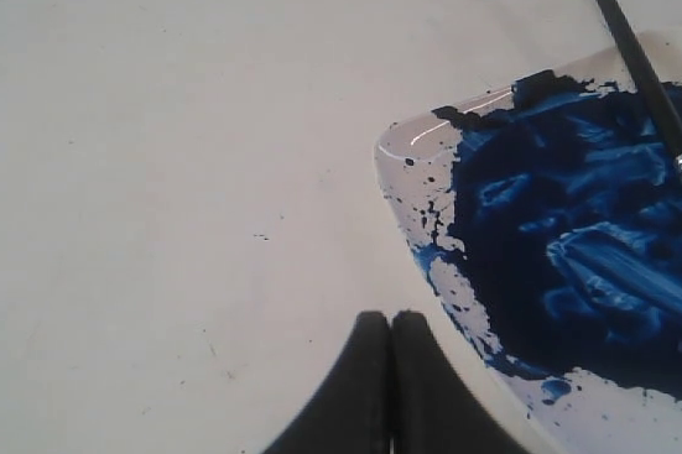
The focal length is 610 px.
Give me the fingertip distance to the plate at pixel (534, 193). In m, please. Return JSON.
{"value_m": 0.188}

